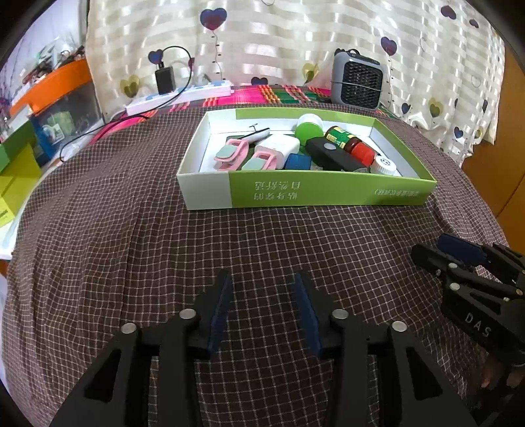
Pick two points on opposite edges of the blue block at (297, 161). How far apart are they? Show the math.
Real size ≈ 2.4 cm
Edges: (285, 161), (311, 161)
Apparent size = 311 - 285 = 26 px
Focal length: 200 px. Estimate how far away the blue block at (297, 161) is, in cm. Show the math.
Depth = focal length * real size / apparent size = 200 * 2.4 / 26 = 18.5 cm
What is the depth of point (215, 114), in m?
0.225
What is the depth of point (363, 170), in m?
0.165
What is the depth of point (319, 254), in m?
0.136
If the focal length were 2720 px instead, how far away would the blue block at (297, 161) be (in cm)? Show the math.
Depth = focal length * real size / apparent size = 2720 * 2.4 / 26 = 251.1 cm
